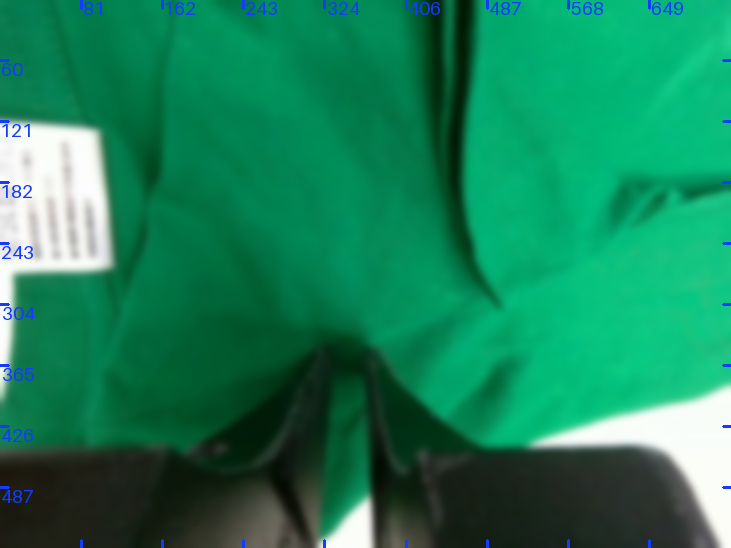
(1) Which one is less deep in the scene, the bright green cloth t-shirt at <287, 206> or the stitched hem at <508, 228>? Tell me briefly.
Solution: The bright green cloth t-shirt.
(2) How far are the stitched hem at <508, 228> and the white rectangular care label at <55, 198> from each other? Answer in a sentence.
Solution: I'd say 12.8 cm.
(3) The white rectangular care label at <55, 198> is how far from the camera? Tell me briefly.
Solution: Approximately 10.6 cm.
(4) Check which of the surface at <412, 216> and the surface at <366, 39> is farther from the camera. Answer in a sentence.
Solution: My answer is the surface at <412, 216>.
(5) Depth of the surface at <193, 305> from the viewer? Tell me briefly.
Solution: Looks like 12.2 cm.
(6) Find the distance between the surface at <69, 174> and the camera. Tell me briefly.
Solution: Estimated at 10.6 cm.
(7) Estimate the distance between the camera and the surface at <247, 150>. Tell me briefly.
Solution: Estimated at 11.3 cm.
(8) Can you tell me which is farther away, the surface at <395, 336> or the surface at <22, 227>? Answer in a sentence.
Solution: The surface at <395, 336> is farther.
